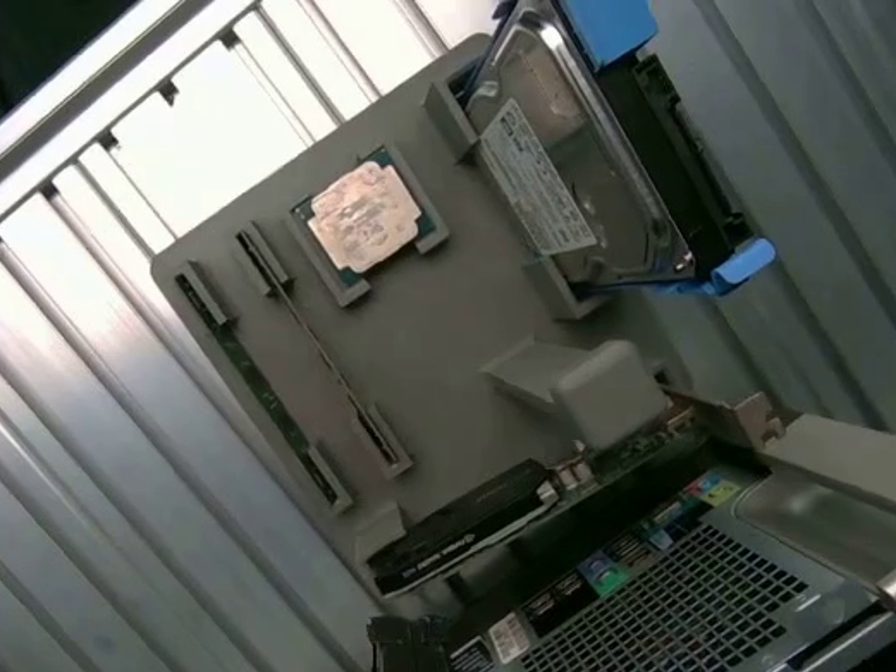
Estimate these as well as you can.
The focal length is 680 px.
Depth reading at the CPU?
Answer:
Approximately 32.8 cm.
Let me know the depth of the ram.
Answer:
Approximately 34.1 cm.
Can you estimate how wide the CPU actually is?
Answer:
Approximately 5.0 cm.
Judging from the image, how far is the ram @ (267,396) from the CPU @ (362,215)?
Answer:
Approximately 10.0 cm.
